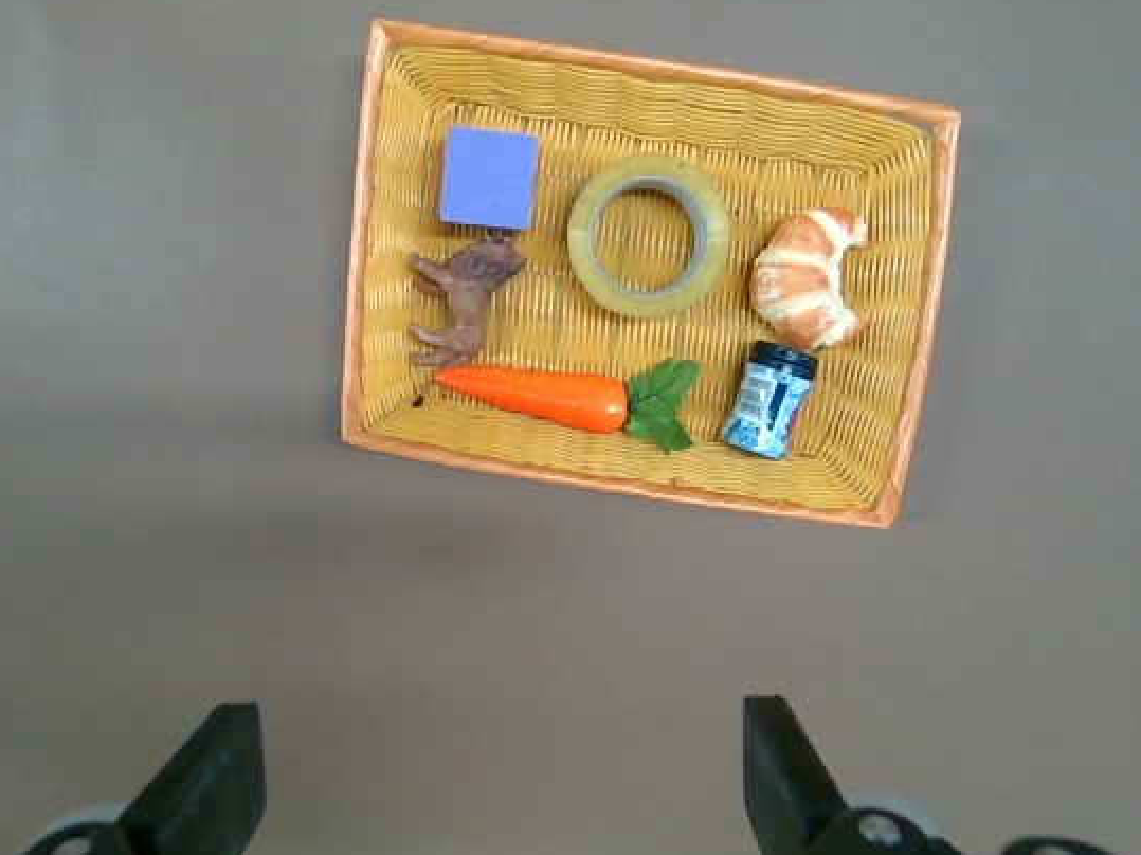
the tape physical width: 4.3 inches.
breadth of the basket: 15.6 inches.
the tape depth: 21.8 inches.
